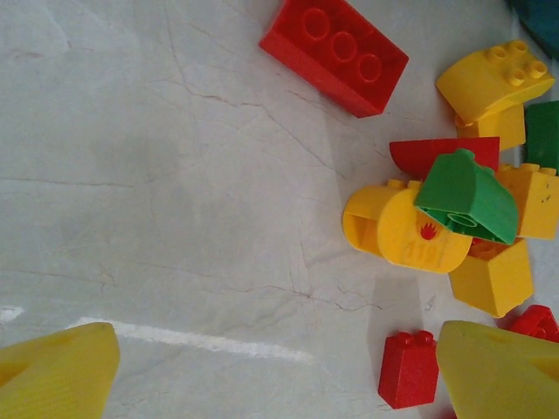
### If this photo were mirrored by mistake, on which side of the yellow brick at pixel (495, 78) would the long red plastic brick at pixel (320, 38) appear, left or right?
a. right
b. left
a

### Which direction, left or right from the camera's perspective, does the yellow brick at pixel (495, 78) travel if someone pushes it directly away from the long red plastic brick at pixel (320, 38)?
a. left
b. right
b

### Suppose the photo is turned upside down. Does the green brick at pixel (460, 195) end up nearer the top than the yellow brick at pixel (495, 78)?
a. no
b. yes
b

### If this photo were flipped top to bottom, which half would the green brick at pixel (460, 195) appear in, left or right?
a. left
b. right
b

